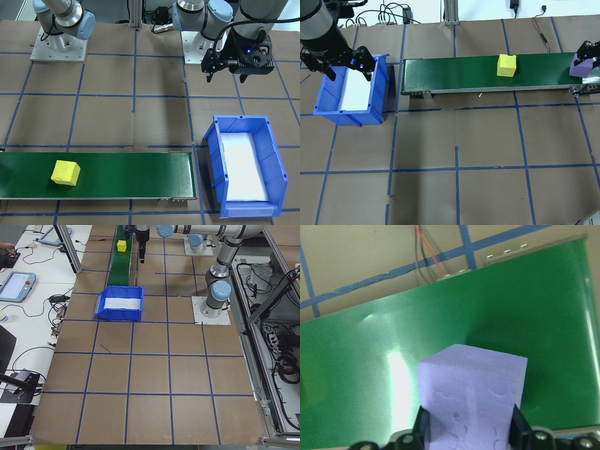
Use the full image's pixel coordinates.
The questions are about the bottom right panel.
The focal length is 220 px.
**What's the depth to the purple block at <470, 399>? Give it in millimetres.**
130 millimetres.

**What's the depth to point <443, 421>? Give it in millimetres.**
137 millimetres.

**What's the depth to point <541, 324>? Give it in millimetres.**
178 millimetres.

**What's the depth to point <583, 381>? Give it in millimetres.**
174 millimetres.

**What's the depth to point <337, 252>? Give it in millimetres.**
299 millimetres.

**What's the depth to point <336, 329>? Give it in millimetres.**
229 millimetres.

